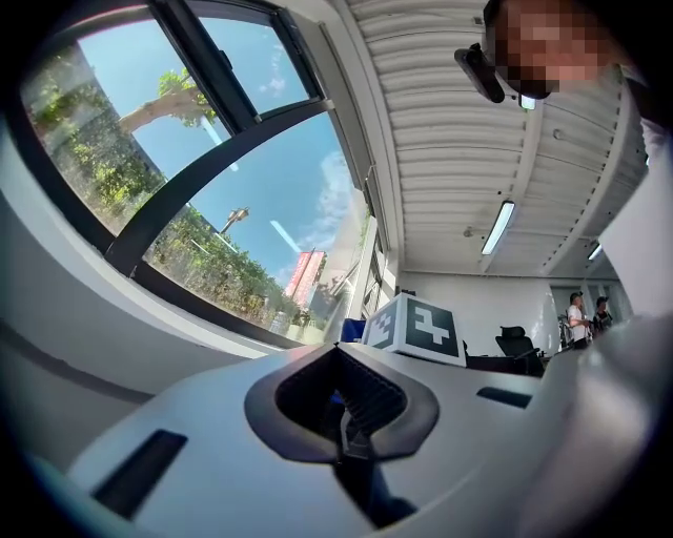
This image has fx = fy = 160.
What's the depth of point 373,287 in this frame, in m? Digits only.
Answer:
2.83
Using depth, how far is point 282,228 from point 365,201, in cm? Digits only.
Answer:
163
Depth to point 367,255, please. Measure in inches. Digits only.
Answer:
82
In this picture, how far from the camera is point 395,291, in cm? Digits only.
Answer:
273
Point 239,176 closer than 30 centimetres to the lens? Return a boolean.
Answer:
false
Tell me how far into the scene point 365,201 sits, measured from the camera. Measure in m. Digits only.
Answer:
2.17
